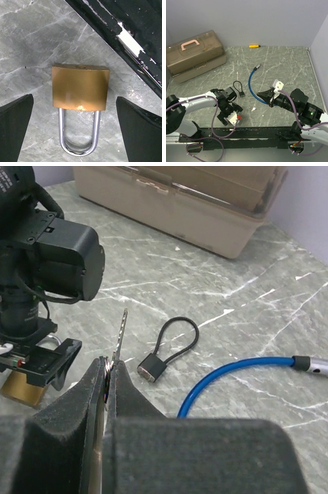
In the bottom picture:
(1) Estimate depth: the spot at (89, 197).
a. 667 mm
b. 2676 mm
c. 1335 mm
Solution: a
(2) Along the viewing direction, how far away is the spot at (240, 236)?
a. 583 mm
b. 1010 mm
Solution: a
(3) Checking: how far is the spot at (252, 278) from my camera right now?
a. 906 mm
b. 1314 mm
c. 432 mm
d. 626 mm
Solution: d
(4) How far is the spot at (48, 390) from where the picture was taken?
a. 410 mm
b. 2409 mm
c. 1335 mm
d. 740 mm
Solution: a
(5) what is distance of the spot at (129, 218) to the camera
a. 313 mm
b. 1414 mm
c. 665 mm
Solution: c
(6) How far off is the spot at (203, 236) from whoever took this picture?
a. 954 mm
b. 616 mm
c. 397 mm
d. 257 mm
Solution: b
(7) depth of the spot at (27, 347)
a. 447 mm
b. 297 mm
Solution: b
